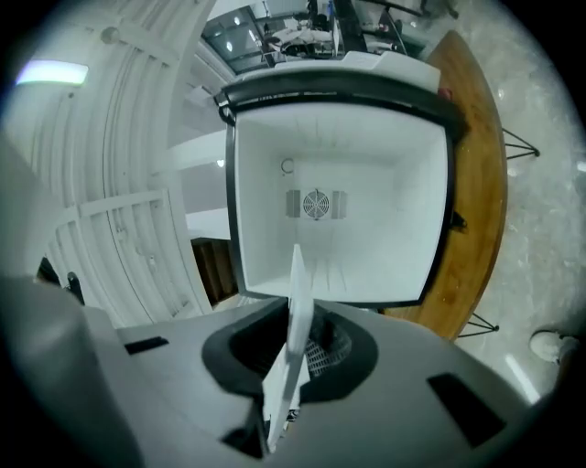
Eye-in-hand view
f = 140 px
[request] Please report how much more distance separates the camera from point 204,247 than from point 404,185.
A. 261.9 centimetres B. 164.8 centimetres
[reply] B
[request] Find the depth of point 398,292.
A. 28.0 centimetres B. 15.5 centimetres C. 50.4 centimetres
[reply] A
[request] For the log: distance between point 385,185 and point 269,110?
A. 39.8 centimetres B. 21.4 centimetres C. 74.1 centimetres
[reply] A
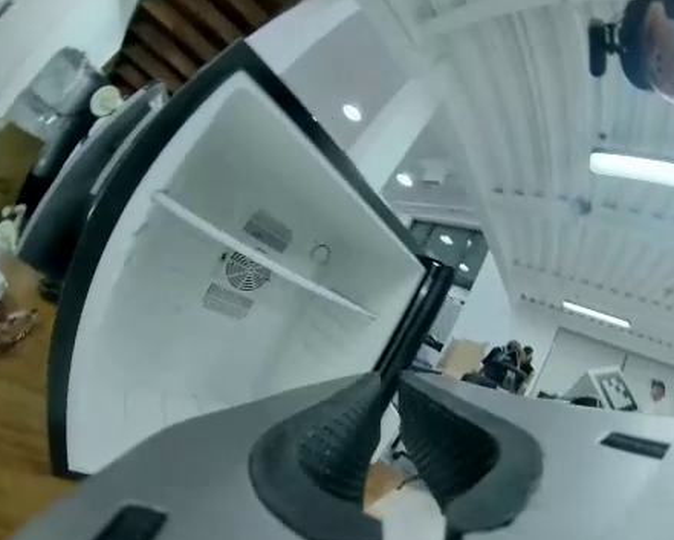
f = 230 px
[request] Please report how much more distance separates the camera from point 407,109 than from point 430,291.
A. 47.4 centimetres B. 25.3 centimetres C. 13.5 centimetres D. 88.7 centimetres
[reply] D
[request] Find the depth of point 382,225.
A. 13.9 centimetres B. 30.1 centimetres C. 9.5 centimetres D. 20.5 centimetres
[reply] B
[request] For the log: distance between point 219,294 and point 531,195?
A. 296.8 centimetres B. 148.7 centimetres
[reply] A
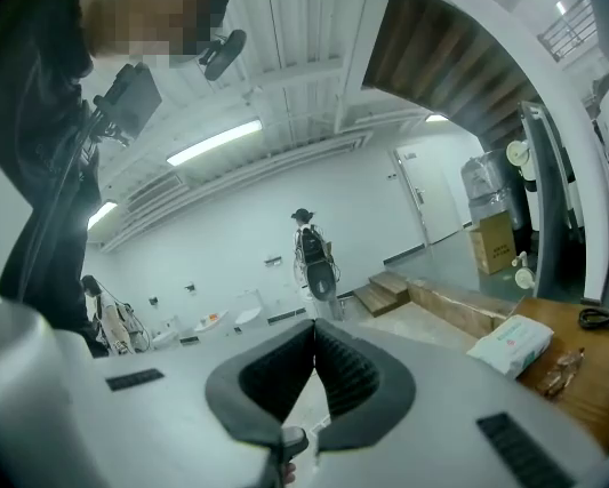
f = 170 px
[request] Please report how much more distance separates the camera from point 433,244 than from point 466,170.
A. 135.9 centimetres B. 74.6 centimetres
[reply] A
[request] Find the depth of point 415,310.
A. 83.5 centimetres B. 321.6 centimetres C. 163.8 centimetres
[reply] C
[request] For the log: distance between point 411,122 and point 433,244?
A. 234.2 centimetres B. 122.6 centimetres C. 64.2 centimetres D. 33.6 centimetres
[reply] A
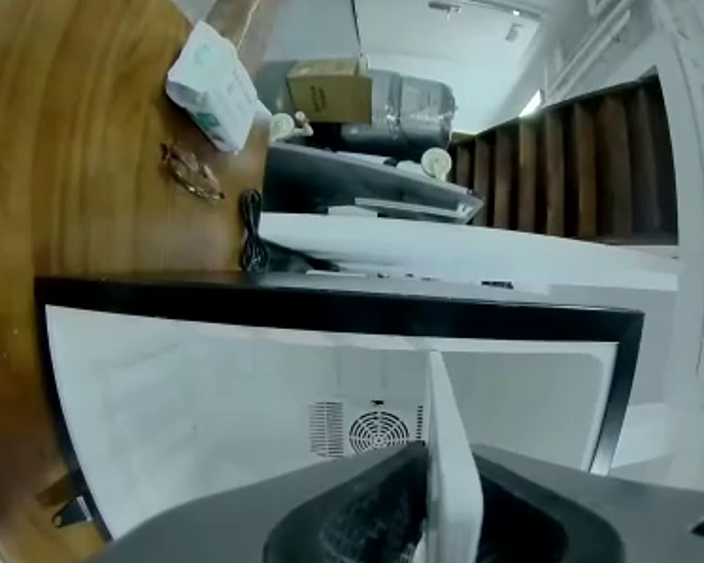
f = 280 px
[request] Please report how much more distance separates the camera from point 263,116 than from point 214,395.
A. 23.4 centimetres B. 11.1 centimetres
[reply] A
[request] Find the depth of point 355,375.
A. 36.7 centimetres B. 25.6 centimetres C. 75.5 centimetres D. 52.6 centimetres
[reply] A
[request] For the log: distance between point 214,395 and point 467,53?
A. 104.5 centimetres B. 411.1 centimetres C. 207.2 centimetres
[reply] B
